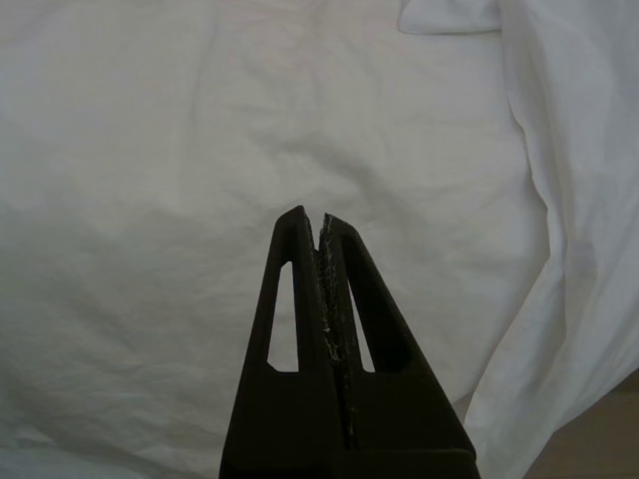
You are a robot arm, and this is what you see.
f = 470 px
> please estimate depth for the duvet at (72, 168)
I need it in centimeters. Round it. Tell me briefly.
Estimated at 30 centimetres.
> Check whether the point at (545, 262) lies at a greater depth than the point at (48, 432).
No
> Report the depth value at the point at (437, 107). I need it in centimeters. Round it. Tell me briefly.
Around 33 centimetres.
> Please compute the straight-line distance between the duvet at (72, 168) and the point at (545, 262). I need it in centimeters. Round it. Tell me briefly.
Looks like 32 centimetres.
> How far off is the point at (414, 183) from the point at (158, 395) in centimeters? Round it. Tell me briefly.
Best guess: 24 centimetres.
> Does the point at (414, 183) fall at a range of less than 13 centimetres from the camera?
No
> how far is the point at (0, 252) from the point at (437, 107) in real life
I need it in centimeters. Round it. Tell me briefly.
The distance is about 31 centimetres.
